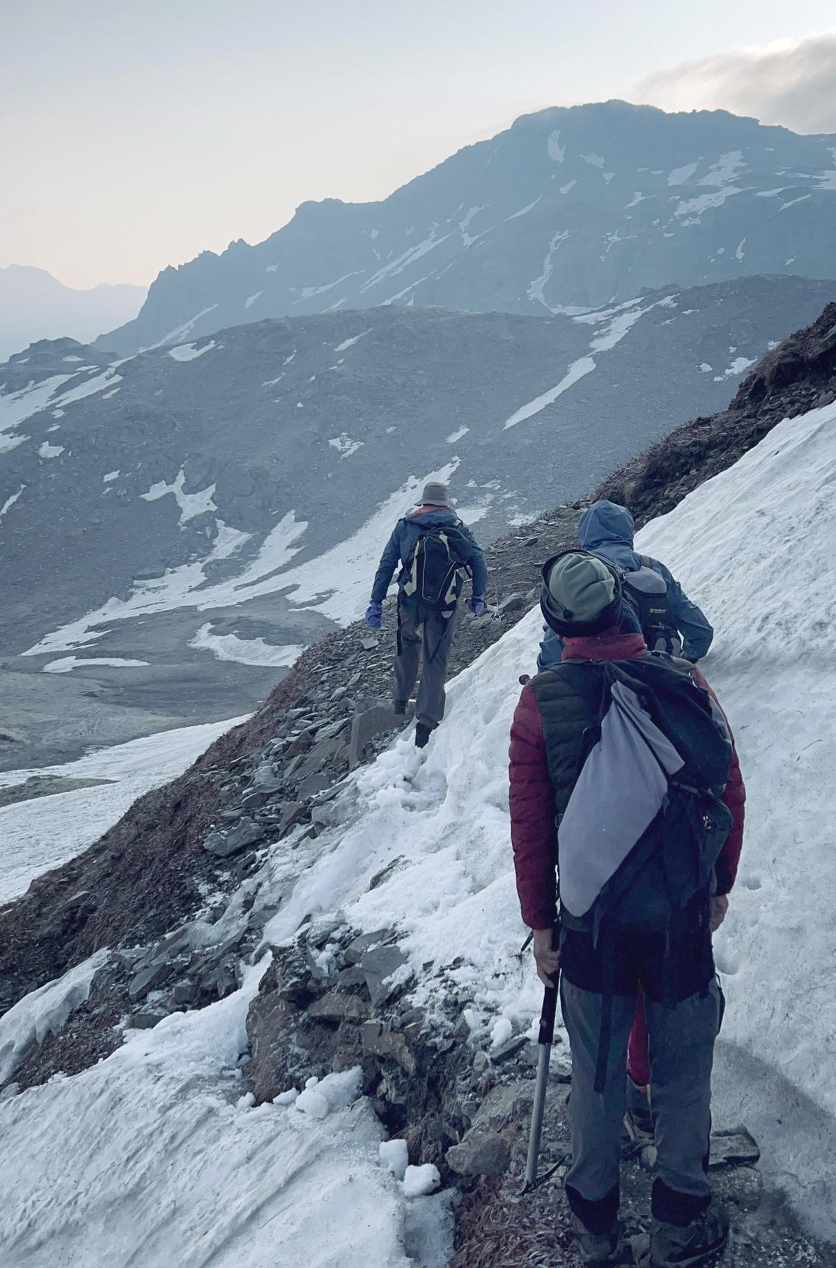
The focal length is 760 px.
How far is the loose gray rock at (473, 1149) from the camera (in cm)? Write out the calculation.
Edge pixels: (445, 1156), (510, 1156)
True size ≈ 29.4 cm
Size in pixels = 510 - 445 = 65 px
Depth = focal length × true size / size in pixels = 760 × 29.4 / 65 = 343.8 cm
